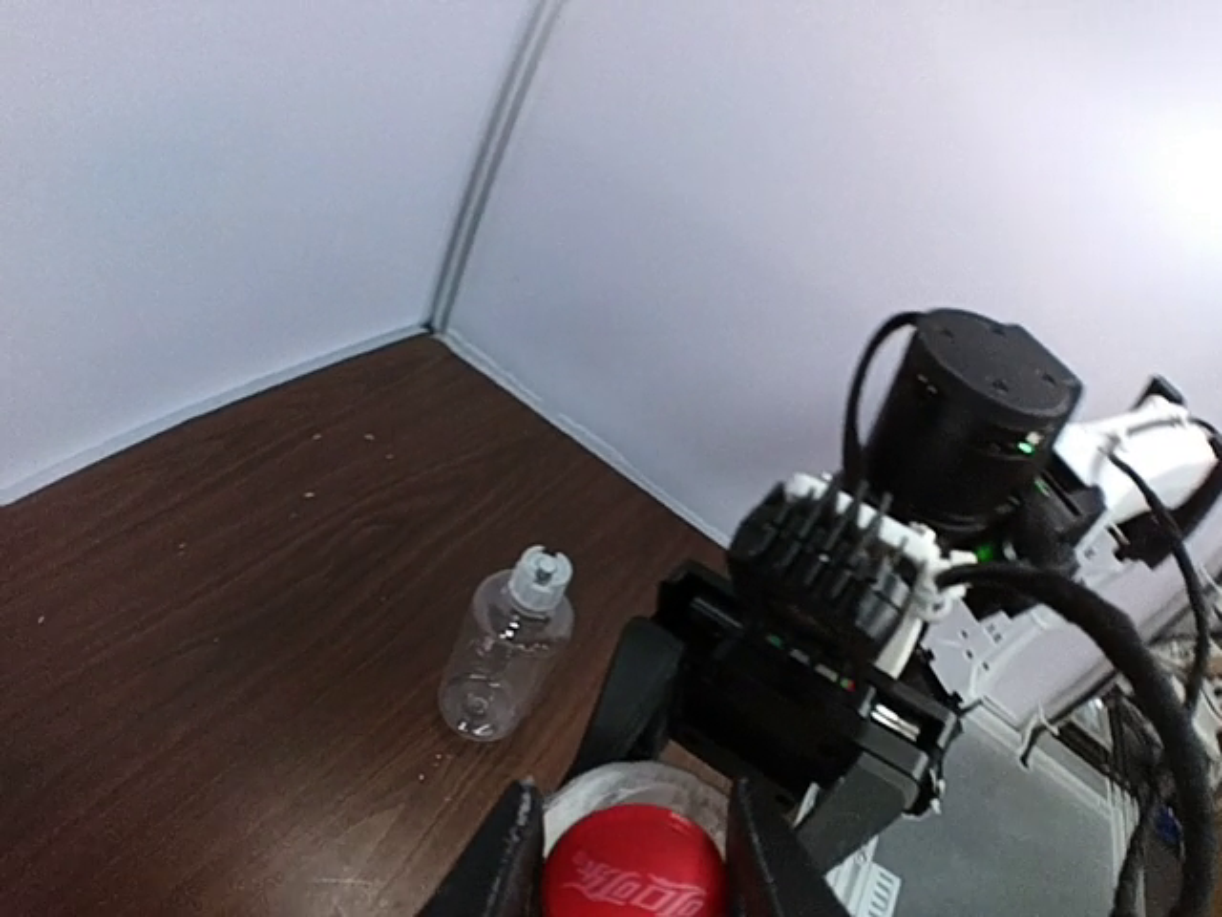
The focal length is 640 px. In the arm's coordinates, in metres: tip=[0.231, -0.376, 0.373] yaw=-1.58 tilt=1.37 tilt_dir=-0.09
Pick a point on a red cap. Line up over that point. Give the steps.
Red cap: pixel (631, 872)
Where the gripper would land: (635, 810)
Offset right in the image ≈ -0.003 m
Offset up in the image ≈ -0.013 m
Image right, in the arm's axes = (cos(yaw), sin(yaw)) = (cos(-1.58), sin(-1.58)) = (-0.009, -1.000)
Image up, in the arm's axes = (-sin(yaw), cos(yaw)) = (1.000, -0.009)
Move = offset right × image right + offset up × image up = -0.003 × (-0.009, -1.000) + (-0.013) × (1.000, -0.009) = (-0.013, 0.003) m
Goal = tip + move = (0.231, -0.376) + (-0.013, 0.003) = (0.218, -0.373) m
Length of the move = √((-0.013)² + 0.003²) = 0.013 m
Lined up already (within 0.02 m)? 0.013 < 0.02, so yes
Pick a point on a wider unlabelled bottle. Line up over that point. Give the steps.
Wider unlabelled bottle: pixel (505, 650)
Where the gripper would land: (635, 810)
Offset right in the image ≈ 0.008 m (as if seen from straight overhead; perspective puts the point's pixel left of the landing spot)
Offset up in the image ≈ 0.202 m
Image right, in the arm's axes = (cos(yaw), sin(yaw)) = (cos(-1.58), sin(-1.58)) = (-0.009, -1.000)
Image up, in the arm's axes = (-sin(yaw), cos(yaw)) = (1.000, -0.009)
Move = offset right × image right + offset up × image up = 0.008 × (-0.009, -1.000) + 0.202 × (1.000, -0.009) = (0.202, -0.010) m
Goal = tip + move = (0.231, -0.376) + (0.202, -0.010) = (0.433, -0.386) m
Length of the move = √(0.202² + (-0.010)²) = 0.202 m
Lined up already (within 0.02 m)? 0.202 ≥ 0.02, so no
